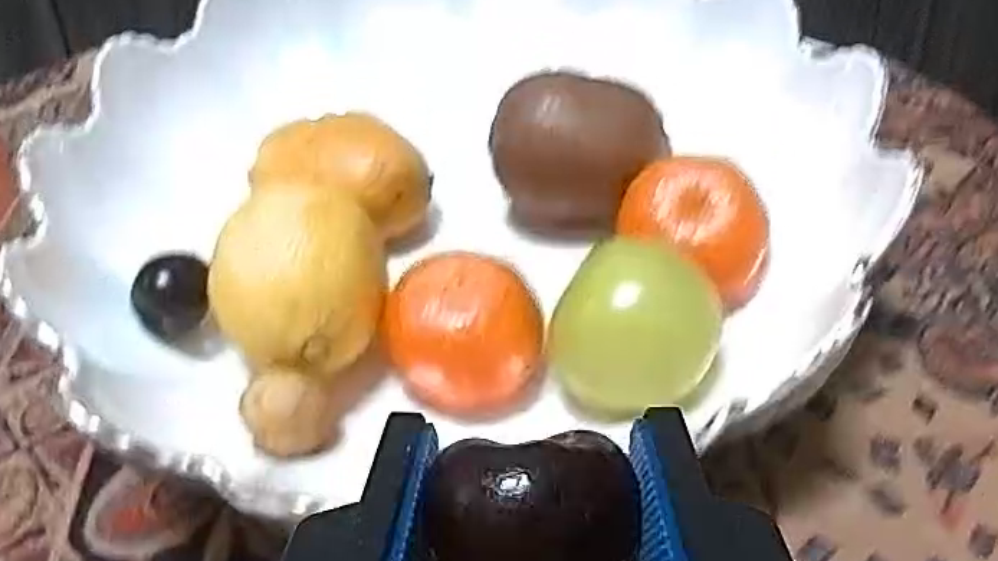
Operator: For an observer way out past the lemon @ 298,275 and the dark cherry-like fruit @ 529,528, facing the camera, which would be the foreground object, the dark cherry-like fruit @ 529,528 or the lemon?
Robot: The lemon
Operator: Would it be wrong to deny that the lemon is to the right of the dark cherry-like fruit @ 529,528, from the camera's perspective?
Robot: No
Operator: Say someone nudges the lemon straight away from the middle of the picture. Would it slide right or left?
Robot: Left
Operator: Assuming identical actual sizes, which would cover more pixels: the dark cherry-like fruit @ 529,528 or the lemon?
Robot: The dark cherry-like fruit
